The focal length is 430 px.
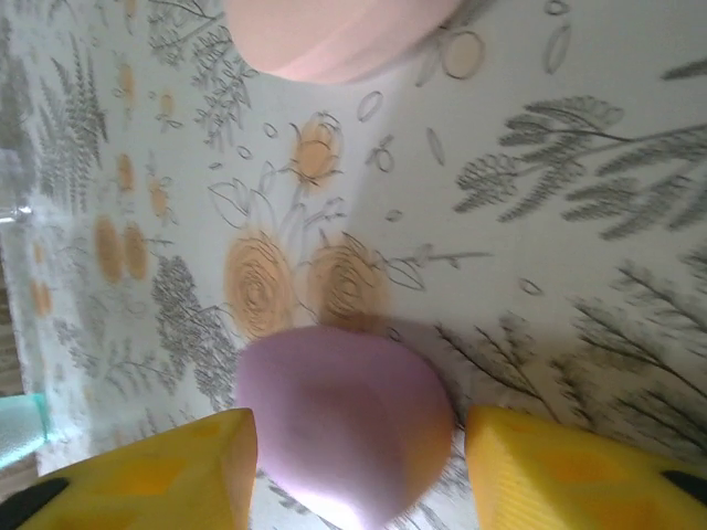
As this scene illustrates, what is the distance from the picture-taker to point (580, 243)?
0.254ft

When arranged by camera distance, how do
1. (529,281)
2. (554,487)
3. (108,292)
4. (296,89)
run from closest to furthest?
(554,487)
(529,281)
(296,89)
(108,292)

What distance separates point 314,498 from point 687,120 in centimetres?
9.8

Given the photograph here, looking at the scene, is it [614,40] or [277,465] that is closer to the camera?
[614,40]

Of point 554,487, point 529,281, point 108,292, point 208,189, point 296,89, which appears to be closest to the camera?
point 554,487

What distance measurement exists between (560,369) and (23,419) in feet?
1.69

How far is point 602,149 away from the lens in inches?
2.87

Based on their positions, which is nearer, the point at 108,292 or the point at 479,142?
the point at 479,142

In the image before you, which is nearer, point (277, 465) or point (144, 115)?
point (277, 465)

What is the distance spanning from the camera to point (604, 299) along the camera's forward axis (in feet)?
0.25

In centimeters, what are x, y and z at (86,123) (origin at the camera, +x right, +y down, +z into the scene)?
(-15.2, -7.9, 23.9)

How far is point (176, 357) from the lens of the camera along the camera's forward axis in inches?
7.95

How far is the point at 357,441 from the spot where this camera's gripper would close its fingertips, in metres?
0.009

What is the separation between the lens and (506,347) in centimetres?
9.0

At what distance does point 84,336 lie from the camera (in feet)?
1.00

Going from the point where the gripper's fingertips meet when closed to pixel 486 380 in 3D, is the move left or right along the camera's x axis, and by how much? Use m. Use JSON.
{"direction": "right", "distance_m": 0.027}

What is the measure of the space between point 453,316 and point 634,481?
0.04 meters

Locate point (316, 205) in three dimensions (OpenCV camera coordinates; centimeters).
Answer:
(-1.1, -1.7, 12.3)

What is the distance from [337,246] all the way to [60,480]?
0.254ft

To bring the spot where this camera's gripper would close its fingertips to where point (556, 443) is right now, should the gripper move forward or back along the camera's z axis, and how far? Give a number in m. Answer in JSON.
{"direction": "back", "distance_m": 0.021}

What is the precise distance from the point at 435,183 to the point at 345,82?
0.03 metres

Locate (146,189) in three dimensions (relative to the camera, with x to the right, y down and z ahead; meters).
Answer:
(-0.097, -0.035, 0.199)

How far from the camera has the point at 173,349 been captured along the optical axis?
0.665 ft

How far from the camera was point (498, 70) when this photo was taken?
8.3cm

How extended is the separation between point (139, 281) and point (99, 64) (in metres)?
0.11

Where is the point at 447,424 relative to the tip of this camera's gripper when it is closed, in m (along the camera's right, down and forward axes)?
(0.019, 0.001, 0.004)

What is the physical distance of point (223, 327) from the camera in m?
0.17
